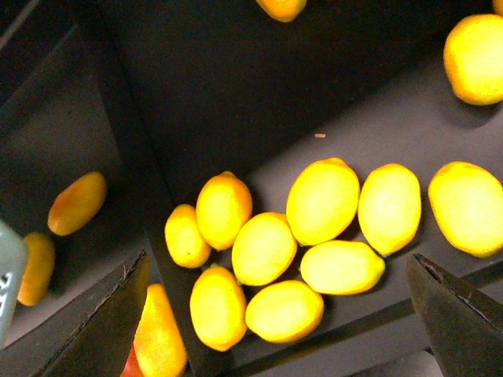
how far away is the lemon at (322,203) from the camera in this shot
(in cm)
27.2 centimetres
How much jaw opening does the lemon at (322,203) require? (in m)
0.079 metres
